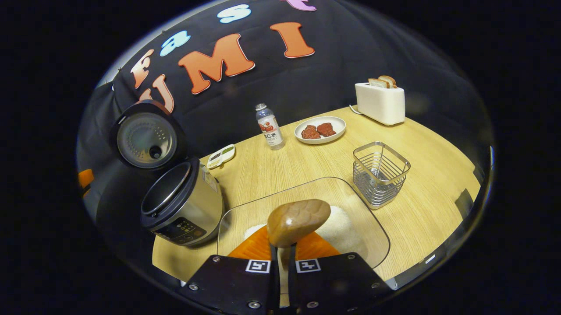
> What distance separates the holder at pixel (x=380, y=173) from the camera?
A) 463 mm
B) 824 mm
C) 260 mm
C)
> From the camera, how far is pixel (x=264, y=148)?
A) 590 mm
B) 274 mm
C) 1270 mm
A)
> How much more distant than pixel (x=262, y=240) is pixel (x=332, y=96)?
A) 364 mm
B) 549 mm
B)
> Is it the case that pixel (x=379, y=168) is closer to the camera than pixel (x=319, y=115)?
A) Yes
B) No
A)
> Could you tell me how far apart the holder at pixel (x=380, y=173) and pixel (x=379, y=168) really are?
12 mm
